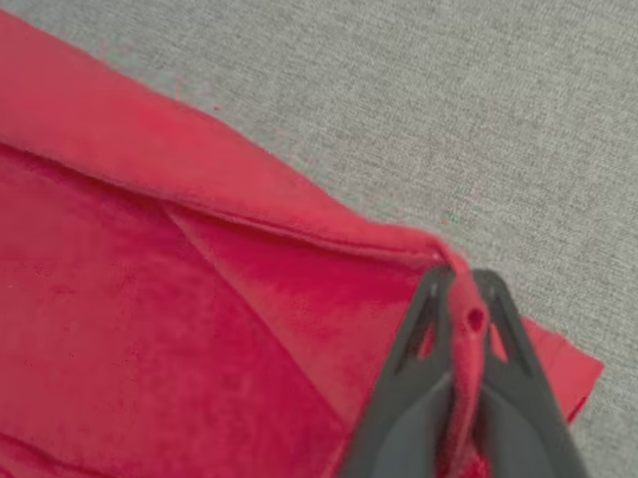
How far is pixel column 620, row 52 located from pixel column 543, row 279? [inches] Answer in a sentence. Pixel column 620, row 52 and pixel column 543, row 279 sit about 3.2 inches from each other.
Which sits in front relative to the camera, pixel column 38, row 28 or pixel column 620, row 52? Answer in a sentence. Between pixel column 38, row 28 and pixel column 620, row 52, the one more in the foreground is pixel column 620, row 52.
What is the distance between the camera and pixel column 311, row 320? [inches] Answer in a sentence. The distance between the lens and pixel column 311, row 320 is 6.0 inches.
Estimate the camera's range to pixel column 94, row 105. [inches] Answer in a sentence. Relative to the camera, pixel column 94, row 105 sits at a depth of 7.1 inches.
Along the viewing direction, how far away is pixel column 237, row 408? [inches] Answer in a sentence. The distance from the camera to pixel column 237, row 408 comes out to 6.1 inches.
